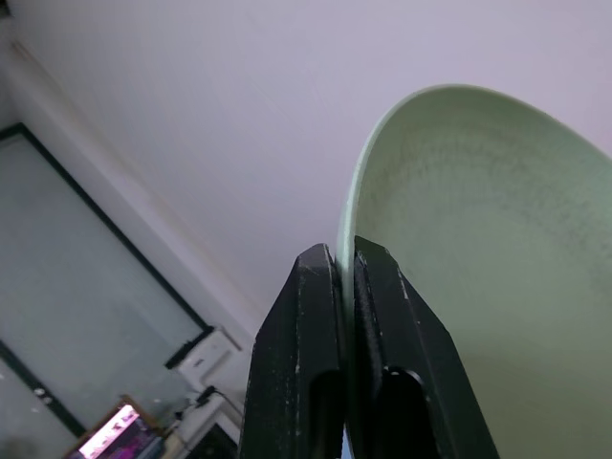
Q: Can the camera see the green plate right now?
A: yes
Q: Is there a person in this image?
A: no
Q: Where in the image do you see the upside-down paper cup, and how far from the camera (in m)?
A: I can't answer that: there isn't an upside-down paper cup in the photo.
